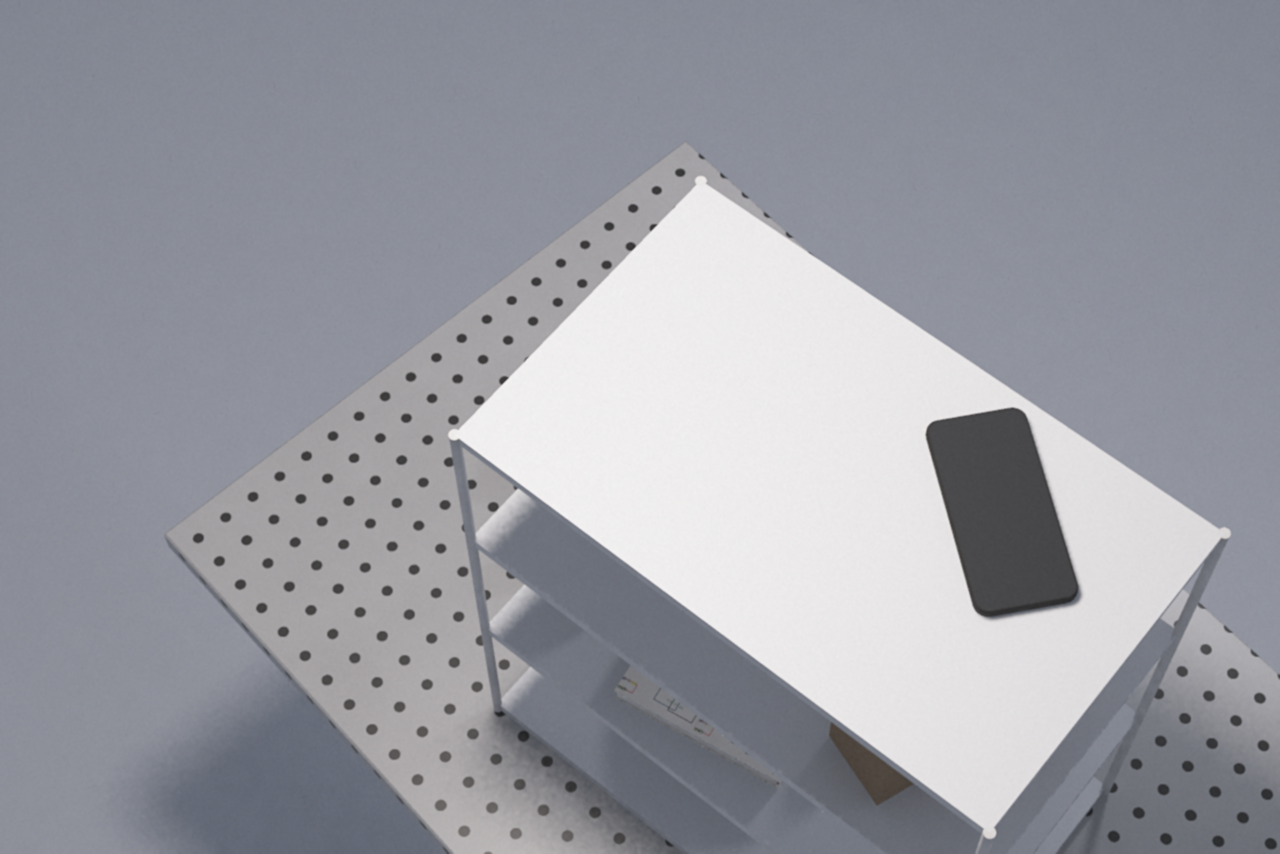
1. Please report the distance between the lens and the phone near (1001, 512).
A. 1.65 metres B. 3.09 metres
A
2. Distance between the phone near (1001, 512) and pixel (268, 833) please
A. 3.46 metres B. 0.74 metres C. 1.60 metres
C
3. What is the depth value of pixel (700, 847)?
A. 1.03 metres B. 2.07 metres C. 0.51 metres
B
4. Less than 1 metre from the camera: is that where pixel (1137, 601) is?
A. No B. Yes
A
